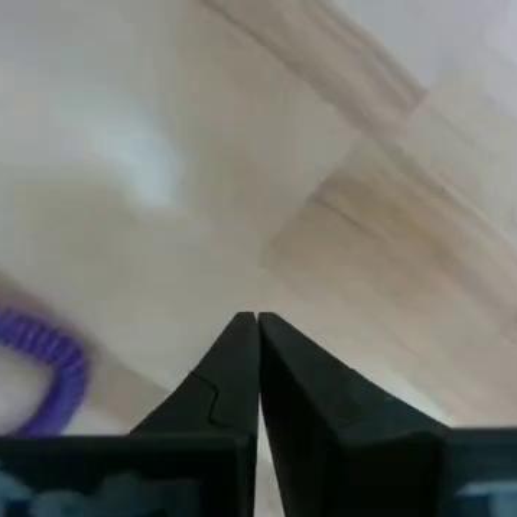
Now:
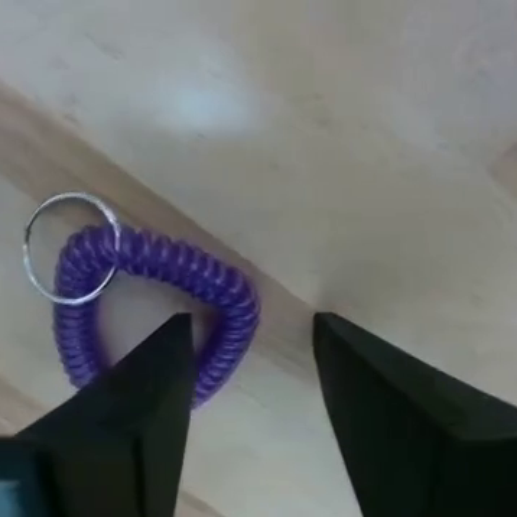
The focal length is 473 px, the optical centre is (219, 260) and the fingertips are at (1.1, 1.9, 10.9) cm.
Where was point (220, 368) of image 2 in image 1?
[54, 419]
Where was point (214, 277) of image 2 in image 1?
[50, 344]
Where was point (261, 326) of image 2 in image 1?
[92, 384]
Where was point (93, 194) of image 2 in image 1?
out of view
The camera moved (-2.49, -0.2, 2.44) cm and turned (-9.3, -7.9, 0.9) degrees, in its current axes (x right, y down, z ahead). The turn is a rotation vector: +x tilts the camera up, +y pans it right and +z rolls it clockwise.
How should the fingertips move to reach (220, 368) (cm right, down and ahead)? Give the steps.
Match in image 1: (54, 419)
Lens distortion: small
Without the rotation = (54, 419) rotated by (9.3, 7.9, -0.9) degrees = (131, 335)
Shift in x = 131 - 220 = -89 px
Pixels from centre = 131 - 219 = -88 px
Depth = (focal length × move right - pixels from centre × move ahead) / shift = (473 × (-2.49) - (-88) × 2.44) / (-89) = (-1177.77 - (-214.72)) / (-89) = -963.05 / (-89) = 10.8 cm
Right of the camera = (x - centre x) × depth / focal length = (220 - 219) × 10.8 / 473 = 0.0 cm
Down from the camera = (y - centre y) × depth / focal length = (368 - 260) × 10.8 / 473 = 2.5 cm
Offset = (right, down, depth) - fingertips = (0.0, 2.5, 10.8) - (1.1, 1.9, 10.9) = (-1.1, 0.6, -0.1) cm
Would closing now pinch that exact spot? yes
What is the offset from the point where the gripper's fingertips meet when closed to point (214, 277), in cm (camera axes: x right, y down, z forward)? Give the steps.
Match in image 1: (50, 344)
Lens distortion: small
Without the rotation = (50, 344) rotated by (9.3, 7.9, -0.9) degrees = (123, 267)
Shift in x = 123 - 214 = -91 px
Pixels from centre = 123 - 219 = -96 px
Depth = (focal length × move right - pixels from centre × move ahead) / shift = (473 × (-2.49) - (-96) × 2.44) / (-91) = (-1177.77 - (-234.24)) / (-91) = -943.53 / (-91) = 10.4 cm
Right of the camera = (x - centre x) × depth / focal length = (214 - 219) × 10.4 / 473 = -0.1 cm
Down from the camera = (y - centre y) × depth / focal length = (277 - 260) × 10.4 / 473 = 0.4 cm
Offset = (right, down, depth) - fingertips = (-0.1, 0.4, 10.4) - (1.1, 1.9, 10.9) = (-1.2, -1.5, -0.5) cm
Would closing now pinch that exact spot? maybe
